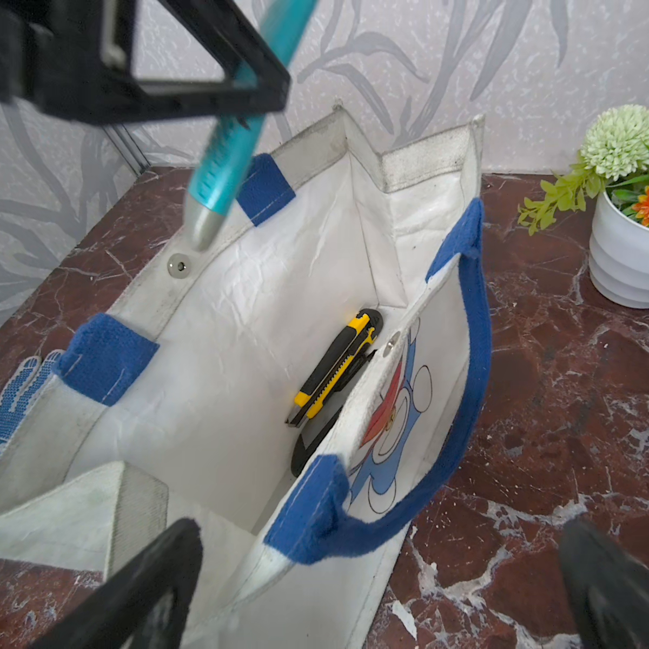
* **Euclidean distance to the black-yellow knife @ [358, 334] from fingertips:** 32.0cm
* **remaining stroke from the fingertips to the white pouch:** 10.6cm
* **the white pouch left or right of hand:** left
